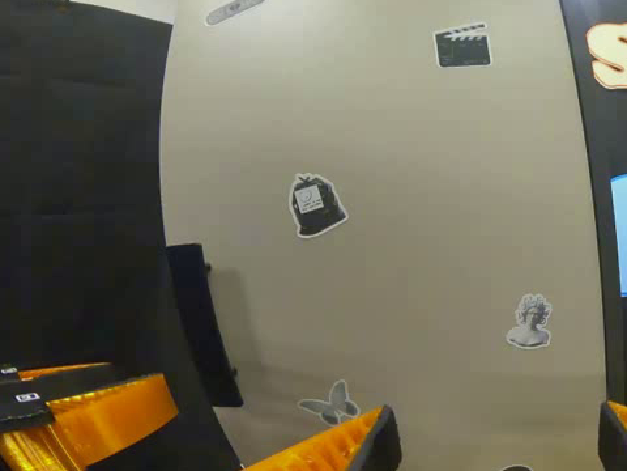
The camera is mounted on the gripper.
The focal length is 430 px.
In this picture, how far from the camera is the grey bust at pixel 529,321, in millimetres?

around 293 millimetres

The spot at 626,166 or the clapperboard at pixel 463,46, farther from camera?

the spot at 626,166

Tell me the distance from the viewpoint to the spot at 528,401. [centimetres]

around 29.6 centimetres

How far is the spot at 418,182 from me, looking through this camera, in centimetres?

around 31.0 centimetres

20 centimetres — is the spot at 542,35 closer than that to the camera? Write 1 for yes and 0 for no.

0

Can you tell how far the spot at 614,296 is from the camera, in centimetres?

around 27.6 centimetres

